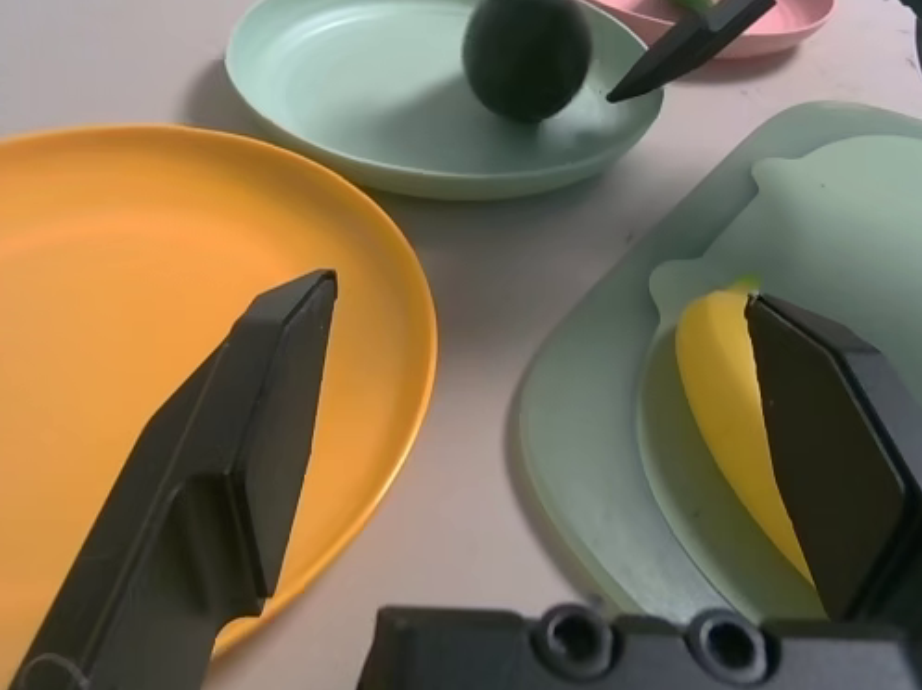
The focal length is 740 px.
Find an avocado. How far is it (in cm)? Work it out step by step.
Location: (529, 45)
Endpoints: (462, 56), (590, 56)
Span in the image = 590 - 462 = 128 px
True span ≈ 5.4 cm
Distance = focal length · true span / span in the image = 740 · 5.4 / 128 = 31.2 cm
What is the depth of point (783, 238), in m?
0.293
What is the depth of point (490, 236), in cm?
28.0
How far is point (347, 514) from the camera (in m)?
0.180
